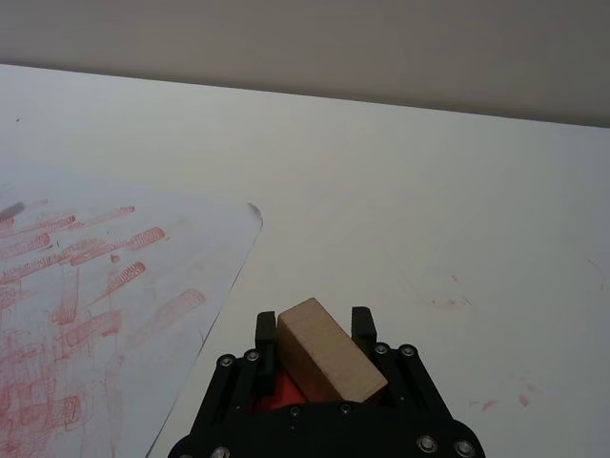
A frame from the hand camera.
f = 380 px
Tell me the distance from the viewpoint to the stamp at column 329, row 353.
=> around 142 millimeters
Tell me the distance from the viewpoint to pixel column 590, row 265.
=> around 211 millimeters
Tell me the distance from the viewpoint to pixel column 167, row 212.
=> around 242 millimeters
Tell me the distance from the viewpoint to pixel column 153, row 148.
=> around 284 millimeters
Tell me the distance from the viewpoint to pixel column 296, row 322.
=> around 153 millimeters
